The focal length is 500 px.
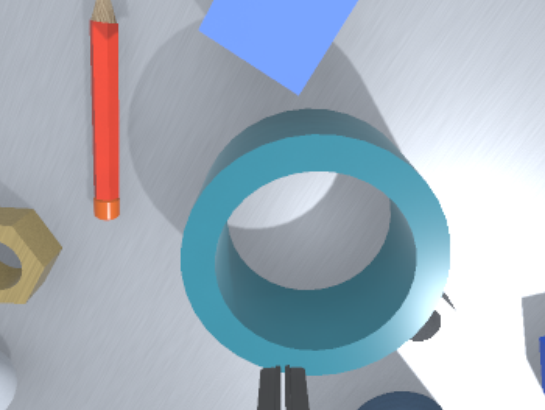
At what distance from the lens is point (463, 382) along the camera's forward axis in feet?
0.867

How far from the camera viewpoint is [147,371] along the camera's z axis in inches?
10.40

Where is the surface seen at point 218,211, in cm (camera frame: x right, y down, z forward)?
(-1.9, 0.2, 17.9)

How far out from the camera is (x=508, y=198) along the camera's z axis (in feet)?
0.743

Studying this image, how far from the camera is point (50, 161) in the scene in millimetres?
223

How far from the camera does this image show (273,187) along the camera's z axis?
0.226 m

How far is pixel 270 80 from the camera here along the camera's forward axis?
0.210 metres

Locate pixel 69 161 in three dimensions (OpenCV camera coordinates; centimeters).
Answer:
(-9.0, -1.9, 22.3)

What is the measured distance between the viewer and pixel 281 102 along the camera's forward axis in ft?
0.698

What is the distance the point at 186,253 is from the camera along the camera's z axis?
0.185 m
